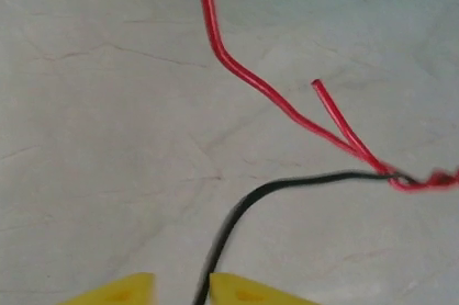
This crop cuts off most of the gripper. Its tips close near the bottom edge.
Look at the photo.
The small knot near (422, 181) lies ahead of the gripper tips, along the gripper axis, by 16.6cm.
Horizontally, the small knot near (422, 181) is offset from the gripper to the right.
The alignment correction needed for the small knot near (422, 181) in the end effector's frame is 15.6cm to the right and 7.7cm down.
